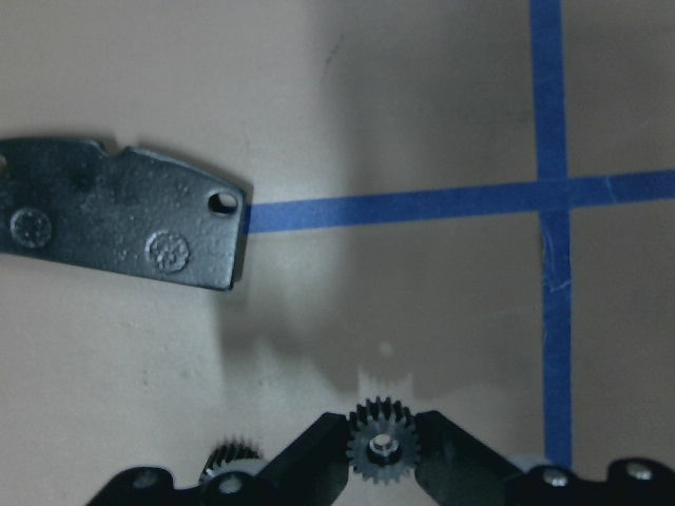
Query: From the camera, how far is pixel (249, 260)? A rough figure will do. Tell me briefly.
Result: The distance between the lens and pixel (249, 260) is 170 millimetres.
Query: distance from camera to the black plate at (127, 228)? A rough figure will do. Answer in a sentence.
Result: Relative to the camera, the black plate at (127, 228) sits at a depth of 159 millimetres.
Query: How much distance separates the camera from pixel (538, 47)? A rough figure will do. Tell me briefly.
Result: The distance between the lens and pixel (538, 47) is 158 millimetres.
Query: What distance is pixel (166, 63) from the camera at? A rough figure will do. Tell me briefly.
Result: Along the camera's viewing axis, pixel (166, 63) is 159 millimetres out.
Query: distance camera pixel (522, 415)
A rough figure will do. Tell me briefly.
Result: The camera sees pixel (522, 415) at a depth of 178 millimetres.
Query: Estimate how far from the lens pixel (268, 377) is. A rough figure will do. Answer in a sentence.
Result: From the viewpoint of this photo, pixel (268, 377) is 177 millimetres away.
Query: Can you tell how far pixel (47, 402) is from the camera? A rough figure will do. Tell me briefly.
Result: The photo places pixel (47, 402) at a depth of 179 millimetres.
